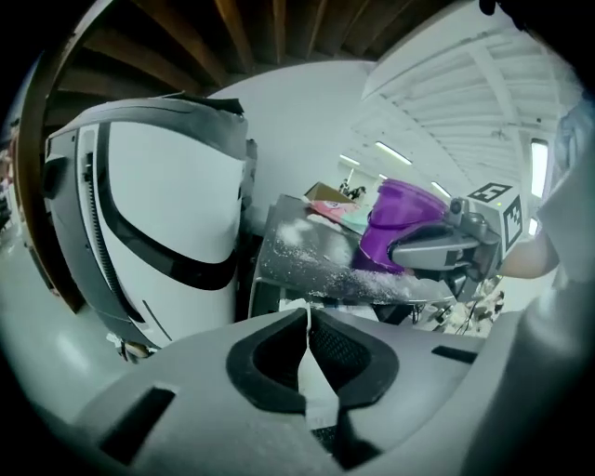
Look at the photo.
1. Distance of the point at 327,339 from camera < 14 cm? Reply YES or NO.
YES
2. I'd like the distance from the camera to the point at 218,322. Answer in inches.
approx. 15.4 in
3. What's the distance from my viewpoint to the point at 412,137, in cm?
approx. 208.2 cm
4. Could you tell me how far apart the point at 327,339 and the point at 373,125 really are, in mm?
approx. 3787 mm
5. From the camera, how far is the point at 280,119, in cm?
approx. 107.3 cm
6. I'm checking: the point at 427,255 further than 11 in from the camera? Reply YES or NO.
NO
